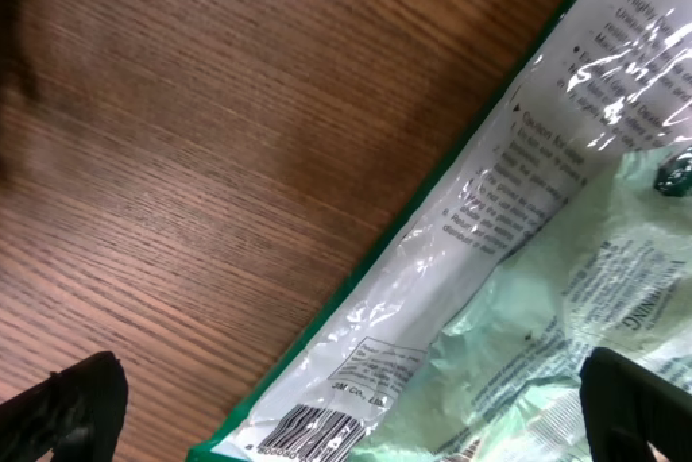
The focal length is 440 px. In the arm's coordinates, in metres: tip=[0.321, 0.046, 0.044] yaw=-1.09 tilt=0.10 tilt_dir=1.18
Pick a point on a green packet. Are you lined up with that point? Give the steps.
Green packet: pixel (641, 278)
Going straight down, the gripper lands at: (358, 285)
Offset right in the picture ≈ 0.067 m
Offset up in the picture ≈ 0.017 m
Picture right, in the arm's axes = (cos(yaw), sin(yaw)) = (cos(-1.09), sin(-1.09)) = (0.462, -0.887)
Picture up, in the arm's axes = (-sin(yaw), cos(yaw)) = (0.887, 0.462)
Move = offset right × picture right + offset up × picture up = 0.067 × (0.462, -0.887) + 0.017 × (0.887, 0.462) = (0.046, -0.052) m
Goal = tip + move = (0.321, 0.046) + (0.046, -0.052) = (0.367, -0.006) m
Distance to move = √(0.046² + (-0.052)²) = 0.069 m
Lined up (within 0.02 m)? 0.069 ≥ 0.02, so no
